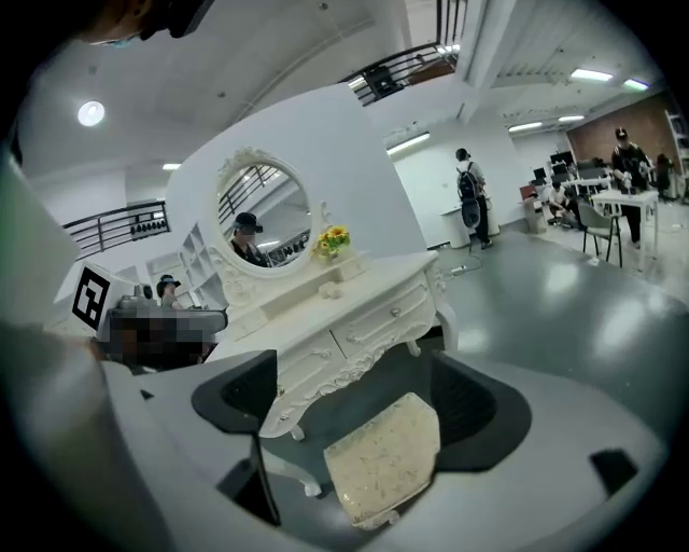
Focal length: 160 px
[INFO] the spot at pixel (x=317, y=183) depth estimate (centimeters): 78.4
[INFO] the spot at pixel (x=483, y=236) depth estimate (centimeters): 218.5
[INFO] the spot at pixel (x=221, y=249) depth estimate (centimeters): 61.0
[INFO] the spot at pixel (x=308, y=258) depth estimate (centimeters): 77.8
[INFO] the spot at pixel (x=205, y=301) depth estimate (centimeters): 174.7
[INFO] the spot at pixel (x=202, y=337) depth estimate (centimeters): 14.2
